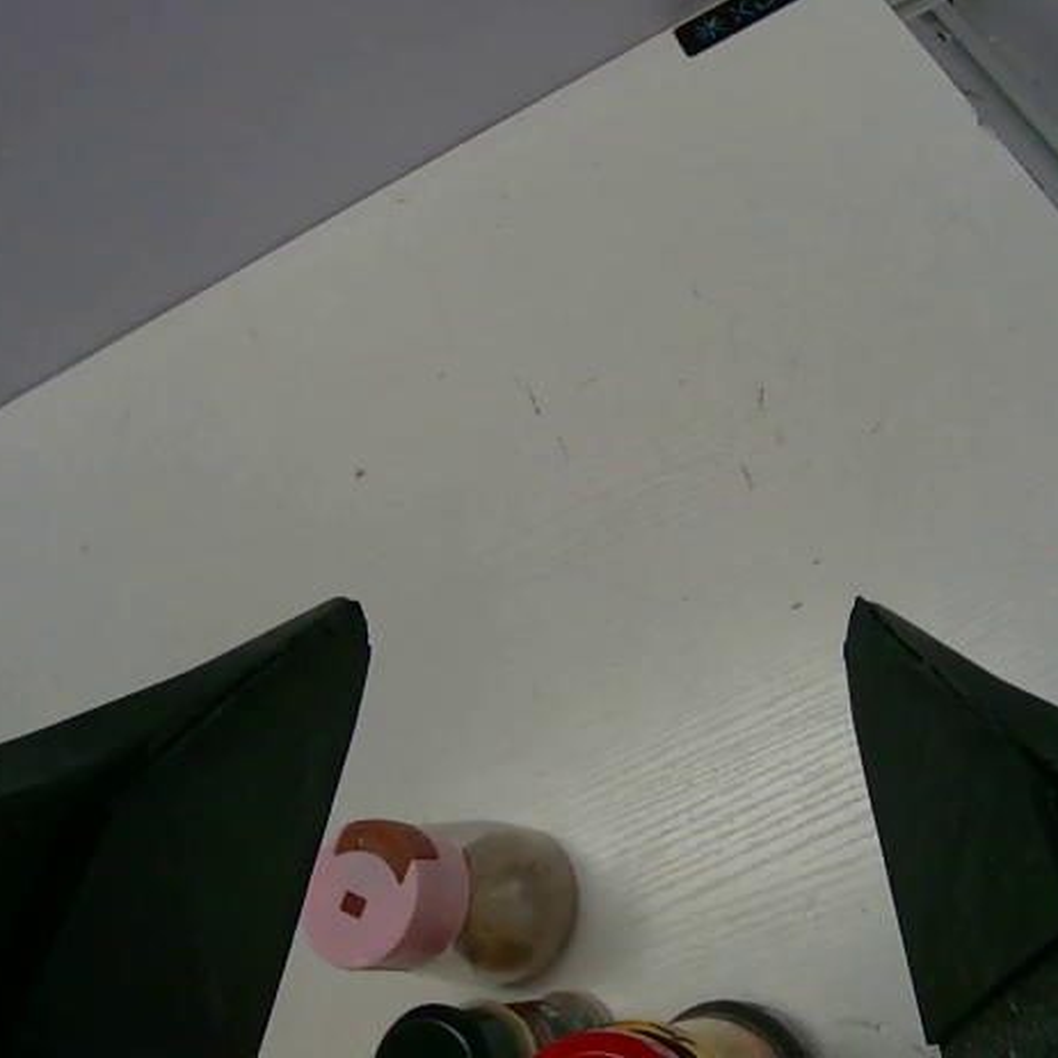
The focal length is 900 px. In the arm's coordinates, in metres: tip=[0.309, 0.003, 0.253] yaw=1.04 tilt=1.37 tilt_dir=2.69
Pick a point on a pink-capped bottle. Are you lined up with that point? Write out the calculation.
Pink-capped bottle: at (462, 899)
Spot straight below the gripper: (844, 824)
Error right in the picture ≈ -0.119 m
Error up in the picture ≈ -0.030 m
Picture right, in the arm's axes = (cos(yaw), sin(yaw)) = (cos(1.04), sin(1.04)) = (0.506, 0.862)
Picture up, in the arm's axes = (-sin(yaw), cos(yaw)) = (-0.862, 0.506)
Move = error right × picture right + error up × picture up = -0.119 × (0.506, 0.862) + (-0.030) × (-0.862, 0.506) = (-0.034, -0.118) m
New position = tip + move = (0.309, 0.003) + (-0.034, -0.118) = (0.275, -0.115) m
Distance to move = √((-0.034)² + (-0.118)²) = 0.123 m
Lined up (within 0.02 m)? 0.123 ≥ 0.02, so no
